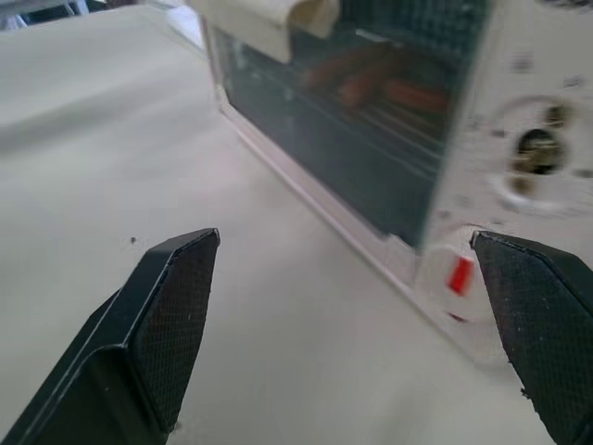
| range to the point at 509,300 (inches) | 3 |
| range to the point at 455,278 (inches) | 6 |
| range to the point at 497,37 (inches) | 4 |
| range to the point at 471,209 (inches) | 6 |
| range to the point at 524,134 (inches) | 5 |
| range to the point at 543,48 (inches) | 4 |
